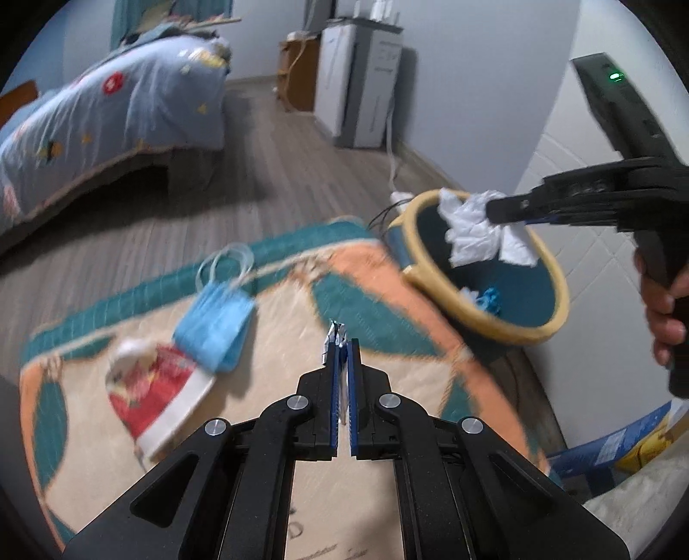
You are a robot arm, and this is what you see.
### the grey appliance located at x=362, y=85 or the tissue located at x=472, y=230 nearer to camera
The closer one is the tissue.

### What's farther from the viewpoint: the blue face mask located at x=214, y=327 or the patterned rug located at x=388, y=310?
The patterned rug sits farther back.

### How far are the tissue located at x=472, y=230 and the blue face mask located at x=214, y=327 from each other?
Estimated: 20.6 cm.

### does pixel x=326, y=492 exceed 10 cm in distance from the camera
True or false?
true

